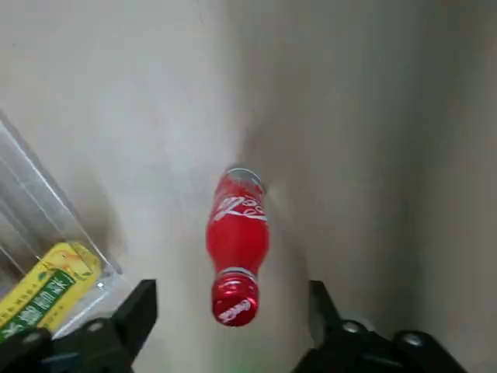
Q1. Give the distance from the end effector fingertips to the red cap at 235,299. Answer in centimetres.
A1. 2.2 centimeters.

